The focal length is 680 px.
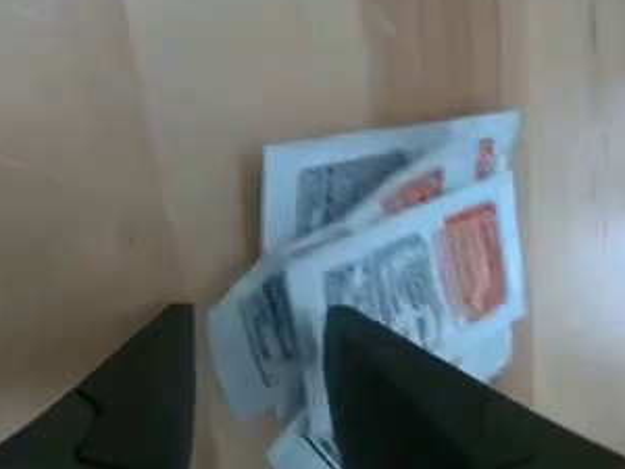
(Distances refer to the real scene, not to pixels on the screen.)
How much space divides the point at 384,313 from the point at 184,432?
0.178 feet

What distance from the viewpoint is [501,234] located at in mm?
153

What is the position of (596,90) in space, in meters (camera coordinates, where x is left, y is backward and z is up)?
(-0.066, -0.171, 0.034)

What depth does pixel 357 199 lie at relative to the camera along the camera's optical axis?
129mm

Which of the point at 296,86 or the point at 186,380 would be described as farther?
the point at 296,86

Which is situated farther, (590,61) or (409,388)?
(590,61)

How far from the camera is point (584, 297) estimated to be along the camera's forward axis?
18.8 cm

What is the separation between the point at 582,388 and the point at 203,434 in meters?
0.117

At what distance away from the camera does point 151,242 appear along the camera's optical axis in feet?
0.361

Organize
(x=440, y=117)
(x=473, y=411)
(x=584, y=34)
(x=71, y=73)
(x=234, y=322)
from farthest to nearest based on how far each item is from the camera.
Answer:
(x=584, y=34)
(x=440, y=117)
(x=234, y=322)
(x=71, y=73)
(x=473, y=411)

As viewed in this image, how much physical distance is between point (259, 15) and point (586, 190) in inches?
4.04

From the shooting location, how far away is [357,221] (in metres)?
0.127

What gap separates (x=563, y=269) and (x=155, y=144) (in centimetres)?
11.5

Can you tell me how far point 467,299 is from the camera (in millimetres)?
150

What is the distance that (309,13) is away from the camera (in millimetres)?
118

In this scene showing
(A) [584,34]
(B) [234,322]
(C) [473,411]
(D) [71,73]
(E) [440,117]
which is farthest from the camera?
(A) [584,34]

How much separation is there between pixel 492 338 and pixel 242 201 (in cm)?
7.1

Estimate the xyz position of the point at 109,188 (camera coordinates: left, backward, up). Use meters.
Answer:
(0.032, -0.103, 0.007)

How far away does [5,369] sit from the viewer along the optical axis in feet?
0.327

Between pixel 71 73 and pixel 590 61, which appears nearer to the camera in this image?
pixel 71 73

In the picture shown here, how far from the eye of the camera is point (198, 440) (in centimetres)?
12.4

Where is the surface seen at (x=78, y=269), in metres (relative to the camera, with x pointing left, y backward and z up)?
(0.037, -0.103, -0.006)

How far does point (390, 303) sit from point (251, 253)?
0.099ft
